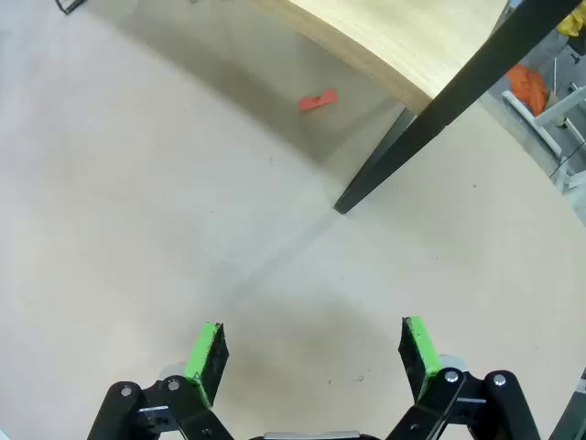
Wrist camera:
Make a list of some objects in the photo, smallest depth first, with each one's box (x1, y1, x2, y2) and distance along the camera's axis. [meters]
- red object: [299, 88, 338, 111], 0.283 m
- white metal stand: [503, 83, 586, 209], 1.284 m
- orange cloth: [506, 64, 548, 116], 1.444 m

